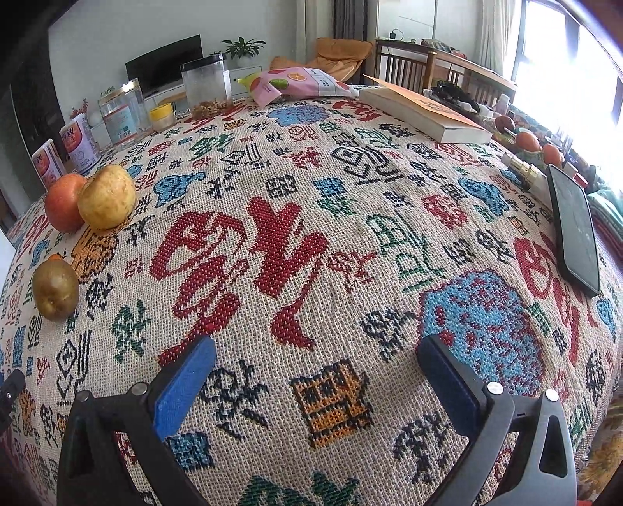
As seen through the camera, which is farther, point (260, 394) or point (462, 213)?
point (462, 213)

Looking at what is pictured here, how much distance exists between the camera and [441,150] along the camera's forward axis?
24.1 cm

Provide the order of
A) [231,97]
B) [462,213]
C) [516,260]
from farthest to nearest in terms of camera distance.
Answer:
[231,97] > [462,213] > [516,260]

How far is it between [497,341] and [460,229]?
9.0 cm

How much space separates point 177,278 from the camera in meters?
0.135

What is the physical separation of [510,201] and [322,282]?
231 mm

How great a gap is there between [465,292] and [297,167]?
160mm

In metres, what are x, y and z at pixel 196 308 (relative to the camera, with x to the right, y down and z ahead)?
(-0.068, 0.023, 0.124)

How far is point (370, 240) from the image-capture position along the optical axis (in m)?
0.150

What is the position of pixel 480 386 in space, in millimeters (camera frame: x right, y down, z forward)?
(58, 41, 61)

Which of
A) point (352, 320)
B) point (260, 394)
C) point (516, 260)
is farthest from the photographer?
point (516, 260)

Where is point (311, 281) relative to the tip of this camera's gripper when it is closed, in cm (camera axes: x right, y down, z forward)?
(-0.3, -2.9, 0.5)

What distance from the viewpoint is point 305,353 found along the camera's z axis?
0.362 feet

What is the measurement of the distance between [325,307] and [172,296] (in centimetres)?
9.2

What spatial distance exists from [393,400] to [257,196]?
0.547 ft

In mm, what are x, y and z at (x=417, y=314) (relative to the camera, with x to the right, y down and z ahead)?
(56, 25, 121)

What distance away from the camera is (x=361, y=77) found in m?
1.763

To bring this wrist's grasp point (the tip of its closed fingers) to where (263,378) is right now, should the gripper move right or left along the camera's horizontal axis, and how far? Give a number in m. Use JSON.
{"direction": "left", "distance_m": 0.025}

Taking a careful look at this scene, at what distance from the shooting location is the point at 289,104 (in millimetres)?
341

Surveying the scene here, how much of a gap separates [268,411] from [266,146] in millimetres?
245

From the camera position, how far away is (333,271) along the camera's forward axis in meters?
0.137

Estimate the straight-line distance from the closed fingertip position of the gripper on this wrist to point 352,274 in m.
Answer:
0.039

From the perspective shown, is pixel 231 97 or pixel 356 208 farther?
pixel 231 97

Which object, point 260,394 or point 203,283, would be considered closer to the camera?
point 260,394

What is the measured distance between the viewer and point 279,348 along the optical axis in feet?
0.367

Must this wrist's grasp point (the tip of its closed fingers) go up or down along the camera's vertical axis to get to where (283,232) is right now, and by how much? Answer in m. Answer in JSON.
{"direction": "up", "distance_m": 0.060}

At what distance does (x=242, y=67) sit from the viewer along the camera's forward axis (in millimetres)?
1797
